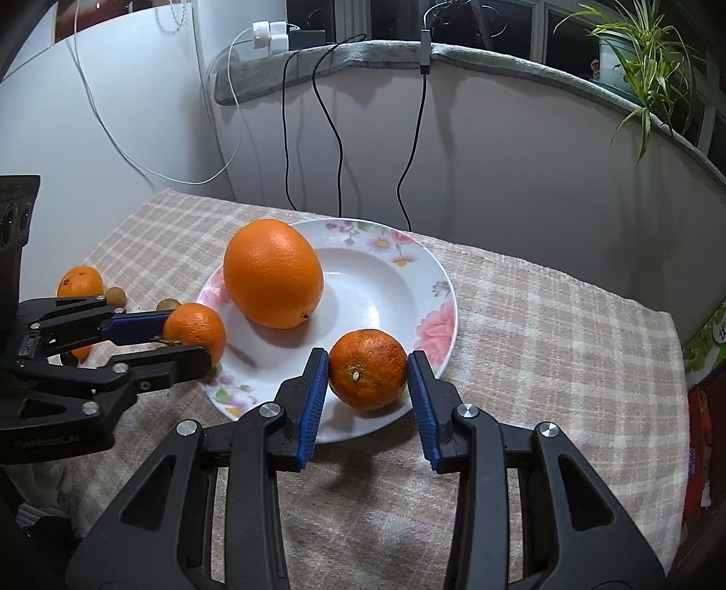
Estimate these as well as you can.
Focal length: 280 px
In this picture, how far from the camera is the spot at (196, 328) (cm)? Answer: 12.0
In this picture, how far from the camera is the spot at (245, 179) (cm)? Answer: 55.5
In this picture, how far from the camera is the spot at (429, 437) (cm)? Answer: 7.5
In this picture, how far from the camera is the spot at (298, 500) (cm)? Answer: 11.5
